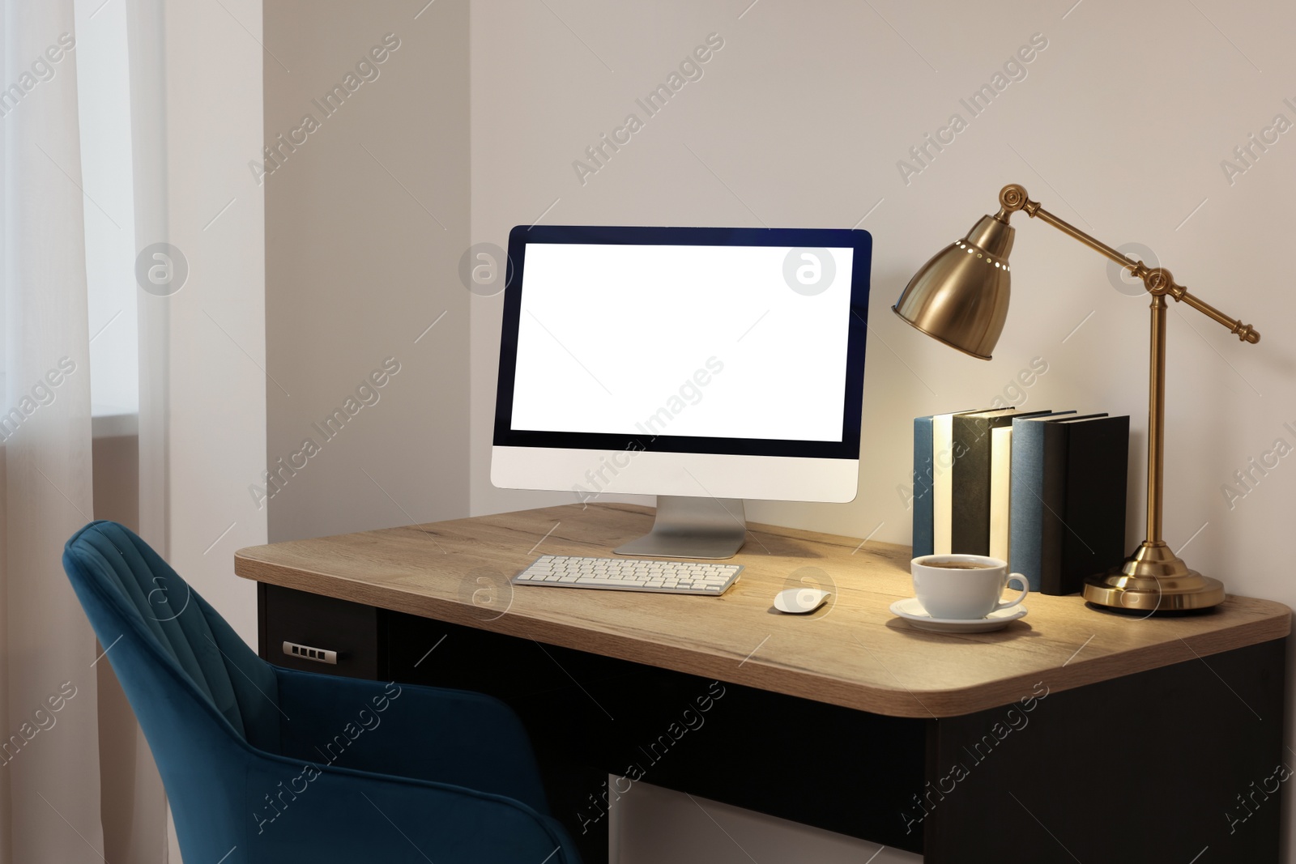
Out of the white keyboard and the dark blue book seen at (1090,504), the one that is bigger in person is the white keyboard.
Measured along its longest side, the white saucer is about 0.14 meters.
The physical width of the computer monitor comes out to 0.48 meters.
